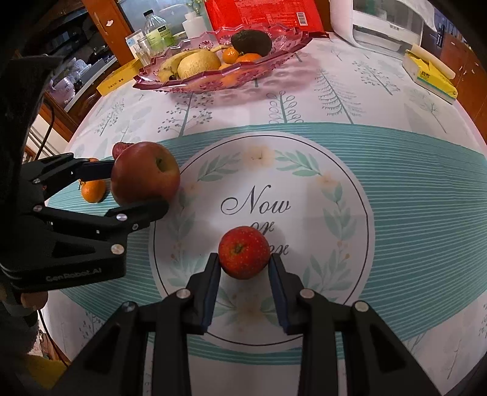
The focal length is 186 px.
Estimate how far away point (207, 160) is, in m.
0.186
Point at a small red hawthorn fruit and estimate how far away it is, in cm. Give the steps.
Location: (243, 251)
Opposite edges: (235, 227), (252, 277)
Apparent size = √((252 − 235)² + (277 − 227)²) = 53 px
Physical size ≈ 3.2 cm
Distance from the camera = focal length × physical size / apparent size = 186 × 3.2 / 53 = 11.2 cm
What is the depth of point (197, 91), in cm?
19.4
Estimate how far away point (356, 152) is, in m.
0.159
